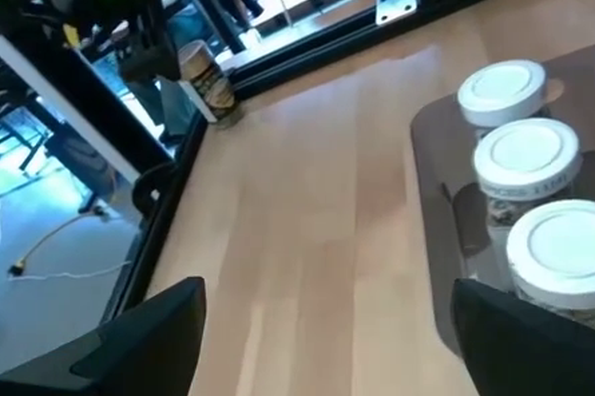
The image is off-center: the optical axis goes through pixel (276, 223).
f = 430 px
hey, could you tell me where the lid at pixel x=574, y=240 is compared to the gripper's fingertips? i'd like x, y, z in cm, with the camera's axes being x right, y down, z forward.

(10.6, -1.3, 5.8)

The round jar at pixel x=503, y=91's position minus the fingertip position, in camera axes x right, y down, z forward, units of cm: what is it?

(11.4, -9.2, 12.7)

